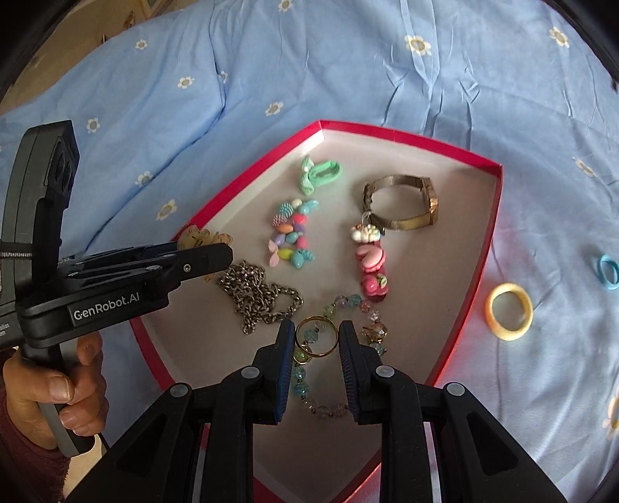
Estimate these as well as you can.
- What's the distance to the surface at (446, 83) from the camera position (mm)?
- approximately 253 mm
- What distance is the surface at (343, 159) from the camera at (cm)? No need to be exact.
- approximately 23 cm
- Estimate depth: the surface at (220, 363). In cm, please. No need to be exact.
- approximately 14 cm
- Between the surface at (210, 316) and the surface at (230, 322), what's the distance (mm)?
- approximately 20 mm
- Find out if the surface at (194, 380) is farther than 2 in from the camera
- yes
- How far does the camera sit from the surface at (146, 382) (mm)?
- approximately 140 mm
